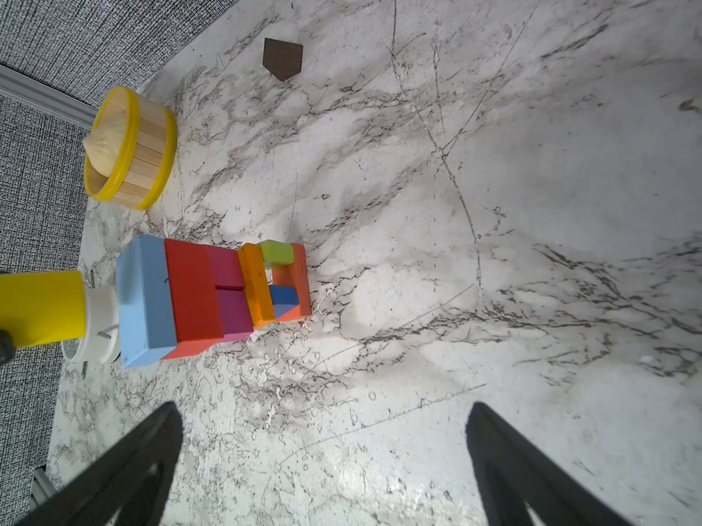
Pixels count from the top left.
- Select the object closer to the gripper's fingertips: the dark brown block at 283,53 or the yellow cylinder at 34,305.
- the yellow cylinder
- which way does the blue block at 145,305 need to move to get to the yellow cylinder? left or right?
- left
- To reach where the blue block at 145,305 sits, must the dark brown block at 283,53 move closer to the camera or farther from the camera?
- closer
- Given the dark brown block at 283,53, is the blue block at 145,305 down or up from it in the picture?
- down
